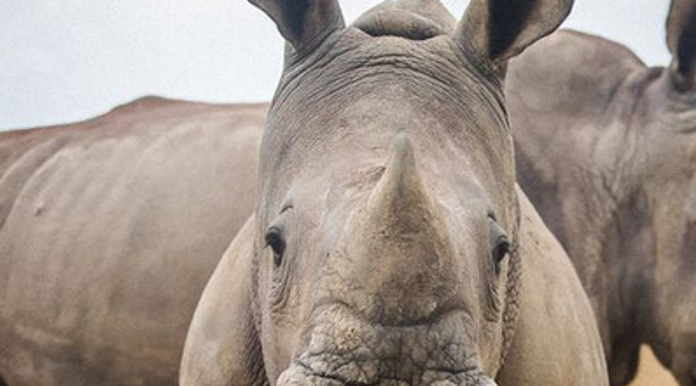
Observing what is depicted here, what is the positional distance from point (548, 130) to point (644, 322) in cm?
100

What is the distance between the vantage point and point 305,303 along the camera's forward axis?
280cm

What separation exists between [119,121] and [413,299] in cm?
359

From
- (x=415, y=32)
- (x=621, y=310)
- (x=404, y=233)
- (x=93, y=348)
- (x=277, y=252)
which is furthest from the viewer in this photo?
(x=621, y=310)

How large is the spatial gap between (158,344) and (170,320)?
10 cm

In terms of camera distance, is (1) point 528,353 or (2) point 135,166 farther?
(2) point 135,166

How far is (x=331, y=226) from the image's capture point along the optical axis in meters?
2.81

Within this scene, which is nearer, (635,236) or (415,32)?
(415,32)

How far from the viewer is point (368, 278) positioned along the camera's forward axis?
2.59 m

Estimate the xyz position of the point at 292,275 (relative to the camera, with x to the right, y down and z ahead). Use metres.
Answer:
(-0.12, 0.18, 2.98)

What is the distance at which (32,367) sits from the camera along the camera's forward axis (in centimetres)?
516

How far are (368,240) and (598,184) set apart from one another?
3.75 meters

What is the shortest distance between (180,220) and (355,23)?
1607 mm

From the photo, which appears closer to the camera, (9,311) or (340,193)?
(340,193)

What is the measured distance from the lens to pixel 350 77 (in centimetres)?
334

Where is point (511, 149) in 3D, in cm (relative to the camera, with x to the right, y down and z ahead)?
(43, -12, 357)

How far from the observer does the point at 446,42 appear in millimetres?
3529

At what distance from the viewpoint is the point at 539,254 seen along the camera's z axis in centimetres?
385

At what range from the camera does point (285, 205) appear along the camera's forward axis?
3.07 m

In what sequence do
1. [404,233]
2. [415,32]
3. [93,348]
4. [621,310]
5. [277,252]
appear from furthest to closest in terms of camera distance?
[621,310], [93,348], [415,32], [277,252], [404,233]

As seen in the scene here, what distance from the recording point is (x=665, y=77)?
6277 mm

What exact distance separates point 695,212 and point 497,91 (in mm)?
2735

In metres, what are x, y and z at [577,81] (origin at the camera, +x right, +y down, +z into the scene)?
(1.10, -0.54, 6.49)
